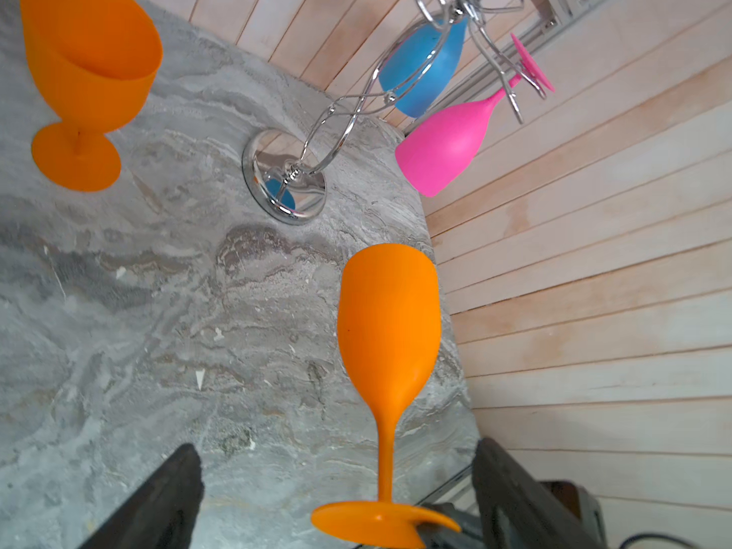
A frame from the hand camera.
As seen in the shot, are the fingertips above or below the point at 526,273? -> Below
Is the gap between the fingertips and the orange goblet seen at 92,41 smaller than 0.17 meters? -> No
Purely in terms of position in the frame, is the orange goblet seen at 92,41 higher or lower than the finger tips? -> Higher
